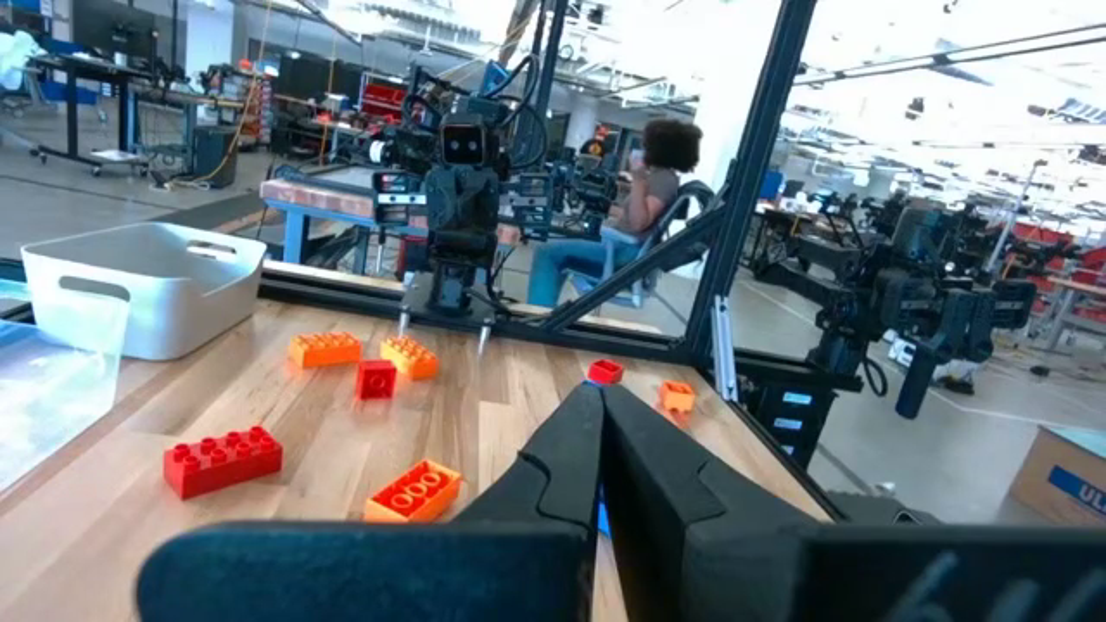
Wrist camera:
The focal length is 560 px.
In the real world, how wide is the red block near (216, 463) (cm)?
3.5 centimetres
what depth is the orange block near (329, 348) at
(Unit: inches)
22.6 inches
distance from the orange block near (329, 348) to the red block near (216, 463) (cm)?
21.9 centimetres
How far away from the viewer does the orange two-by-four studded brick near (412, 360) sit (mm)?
591 millimetres
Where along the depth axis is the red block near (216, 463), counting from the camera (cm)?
36.5 centimetres
